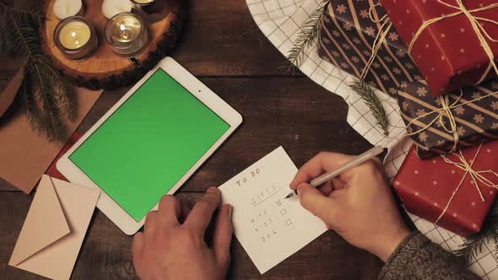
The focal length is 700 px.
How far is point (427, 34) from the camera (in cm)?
74.4
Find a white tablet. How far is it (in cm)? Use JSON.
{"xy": [149, 143], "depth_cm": 88.0}
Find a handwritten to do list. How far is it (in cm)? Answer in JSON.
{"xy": [268, 211], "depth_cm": 85.4}
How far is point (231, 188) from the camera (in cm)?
86.6
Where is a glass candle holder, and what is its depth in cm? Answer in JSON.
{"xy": [76, 38], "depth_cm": 86.9}
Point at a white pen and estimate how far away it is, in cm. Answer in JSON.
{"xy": [343, 168], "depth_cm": 79.7}
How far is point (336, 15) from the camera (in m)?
0.812
